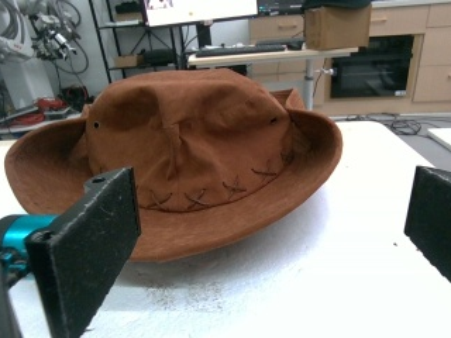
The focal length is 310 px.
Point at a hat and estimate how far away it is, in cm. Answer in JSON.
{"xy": [231, 154], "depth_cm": 29.8}
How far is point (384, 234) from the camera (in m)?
0.231
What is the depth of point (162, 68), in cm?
325.7
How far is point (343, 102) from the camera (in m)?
2.688
